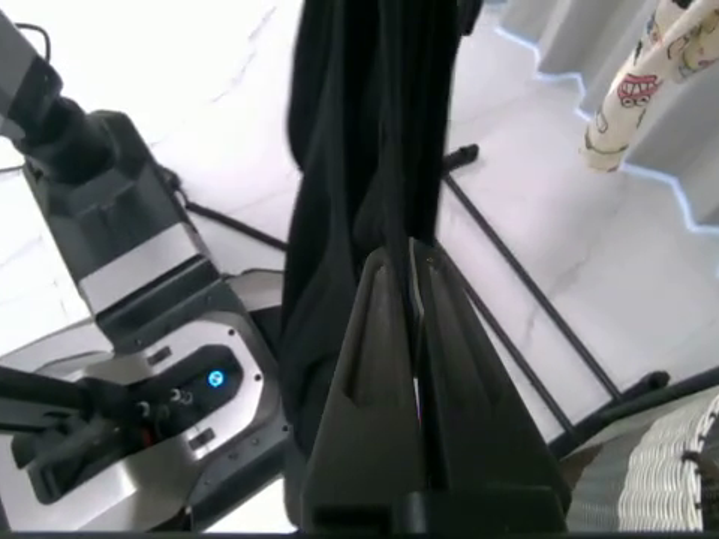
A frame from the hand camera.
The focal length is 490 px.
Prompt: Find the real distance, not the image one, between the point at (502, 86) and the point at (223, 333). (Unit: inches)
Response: About 47.7 inches.

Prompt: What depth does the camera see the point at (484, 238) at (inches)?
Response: About 47.6 inches.

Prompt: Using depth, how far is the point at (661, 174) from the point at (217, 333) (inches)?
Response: About 46.5 inches.

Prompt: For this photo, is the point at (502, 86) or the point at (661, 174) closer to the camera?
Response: The point at (661, 174).

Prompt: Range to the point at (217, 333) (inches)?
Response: About 21.3 inches.

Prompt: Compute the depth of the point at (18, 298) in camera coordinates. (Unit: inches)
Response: About 39.2 inches.

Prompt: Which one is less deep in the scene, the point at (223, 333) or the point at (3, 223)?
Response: The point at (223, 333).

